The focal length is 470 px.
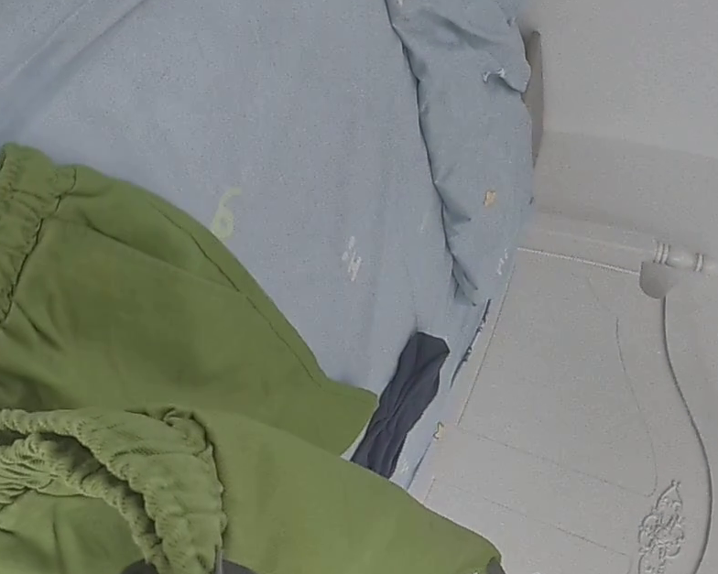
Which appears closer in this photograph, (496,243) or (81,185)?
(81,185)

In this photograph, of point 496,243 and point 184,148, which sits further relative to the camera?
point 496,243

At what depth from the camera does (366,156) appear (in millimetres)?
466

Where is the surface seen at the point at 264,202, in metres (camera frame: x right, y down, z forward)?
(-0.064, -0.059, 0.328)

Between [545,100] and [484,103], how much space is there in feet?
3.990

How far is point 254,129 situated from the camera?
301mm

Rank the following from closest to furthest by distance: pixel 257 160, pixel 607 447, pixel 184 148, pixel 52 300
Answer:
pixel 52 300, pixel 184 148, pixel 257 160, pixel 607 447

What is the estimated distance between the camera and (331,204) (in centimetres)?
41.8

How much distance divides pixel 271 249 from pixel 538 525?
0.926 m

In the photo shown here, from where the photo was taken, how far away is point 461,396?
1.183 meters

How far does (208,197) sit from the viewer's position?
0.273 metres

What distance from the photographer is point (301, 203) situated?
37.3 cm

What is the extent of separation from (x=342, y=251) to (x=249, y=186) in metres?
0.162

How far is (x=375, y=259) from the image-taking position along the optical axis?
0.537 metres

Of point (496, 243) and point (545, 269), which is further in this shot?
point (545, 269)

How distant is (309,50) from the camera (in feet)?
1.123

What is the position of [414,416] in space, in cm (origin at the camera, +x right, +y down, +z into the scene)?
(9.0, 19.5, 73.8)

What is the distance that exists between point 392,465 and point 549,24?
4.598 feet

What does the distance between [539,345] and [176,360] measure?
1.128 m

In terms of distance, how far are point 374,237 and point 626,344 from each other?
0.928 m

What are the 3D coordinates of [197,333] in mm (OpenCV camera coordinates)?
(-88, 26, 252)

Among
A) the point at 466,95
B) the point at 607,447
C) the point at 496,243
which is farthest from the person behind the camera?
the point at 607,447

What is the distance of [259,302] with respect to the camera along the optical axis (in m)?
0.317
